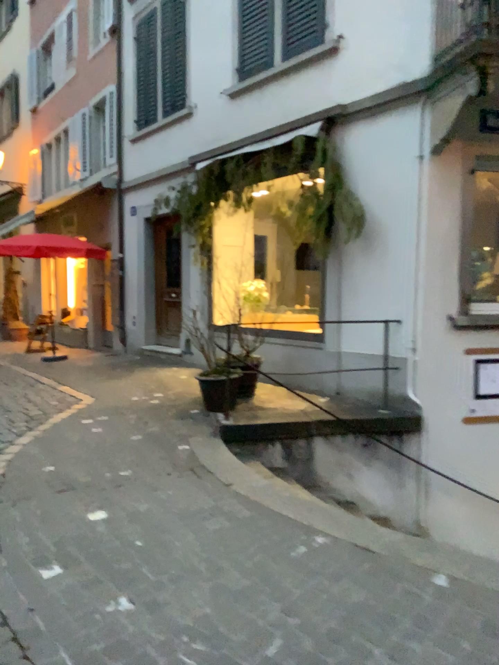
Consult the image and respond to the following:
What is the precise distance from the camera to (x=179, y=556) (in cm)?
268

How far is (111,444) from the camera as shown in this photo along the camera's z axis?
182 inches

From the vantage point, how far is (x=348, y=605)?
2244 millimetres

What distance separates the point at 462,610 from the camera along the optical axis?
2.20 meters

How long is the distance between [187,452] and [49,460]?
1.07 meters

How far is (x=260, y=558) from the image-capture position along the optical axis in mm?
2645

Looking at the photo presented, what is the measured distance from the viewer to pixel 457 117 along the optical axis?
4.48 m

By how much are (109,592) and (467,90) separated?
4.36 m

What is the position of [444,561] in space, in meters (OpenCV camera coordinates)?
(0.94, 1.14, 2.62)

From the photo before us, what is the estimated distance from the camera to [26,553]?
277 centimetres

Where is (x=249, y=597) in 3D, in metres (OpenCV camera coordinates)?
(0.00, 1.16, 2.31)

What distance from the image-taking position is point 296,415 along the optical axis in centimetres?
490

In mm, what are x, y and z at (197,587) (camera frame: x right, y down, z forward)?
(-224, 1154, 2396)

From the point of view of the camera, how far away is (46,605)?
230 cm

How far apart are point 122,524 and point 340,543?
121 centimetres
